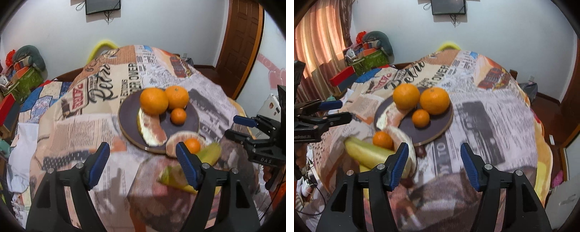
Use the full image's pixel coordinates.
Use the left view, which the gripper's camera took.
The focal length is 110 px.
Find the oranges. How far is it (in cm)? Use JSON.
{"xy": [154, 104], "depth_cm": 21.7}
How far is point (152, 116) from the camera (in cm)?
24.0
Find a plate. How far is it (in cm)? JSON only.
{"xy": [128, 114], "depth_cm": 25.0}
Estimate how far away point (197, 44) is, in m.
1.444
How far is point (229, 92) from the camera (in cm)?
141.7
